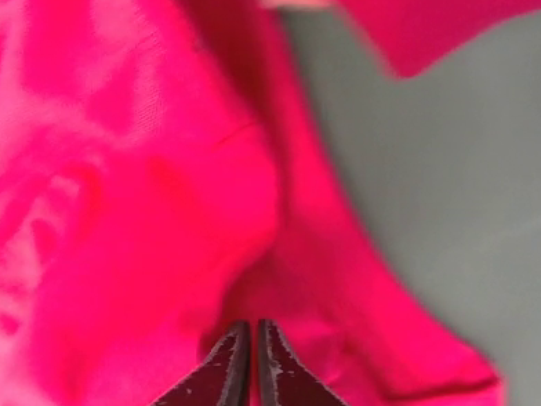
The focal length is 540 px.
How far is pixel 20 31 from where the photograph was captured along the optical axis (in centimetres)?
14.4

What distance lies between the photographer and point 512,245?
13.9 cm

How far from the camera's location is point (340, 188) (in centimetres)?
15.0

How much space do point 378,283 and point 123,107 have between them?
8.3 centimetres

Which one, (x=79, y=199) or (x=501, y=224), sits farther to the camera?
(x=79, y=199)

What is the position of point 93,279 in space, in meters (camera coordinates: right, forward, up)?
(-0.053, 0.160, -0.023)

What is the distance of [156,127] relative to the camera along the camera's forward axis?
0.145 meters

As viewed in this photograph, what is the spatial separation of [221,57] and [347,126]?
37 mm

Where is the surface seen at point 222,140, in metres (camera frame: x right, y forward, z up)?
(-0.012, 0.143, 0.016)

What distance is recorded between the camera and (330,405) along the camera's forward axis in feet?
0.288

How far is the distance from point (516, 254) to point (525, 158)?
2.5cm

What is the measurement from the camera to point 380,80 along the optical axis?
0.468 ft

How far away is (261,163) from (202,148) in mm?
16

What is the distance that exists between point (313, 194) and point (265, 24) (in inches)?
1.78

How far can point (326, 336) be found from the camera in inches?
5.89

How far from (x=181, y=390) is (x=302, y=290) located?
0.064 meters

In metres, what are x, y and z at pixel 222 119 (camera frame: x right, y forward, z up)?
(-0.012, 0.141, 0.021)

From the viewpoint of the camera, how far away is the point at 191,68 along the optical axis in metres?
0.138

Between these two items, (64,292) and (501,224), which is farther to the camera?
(64,292)

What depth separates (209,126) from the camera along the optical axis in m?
0.142
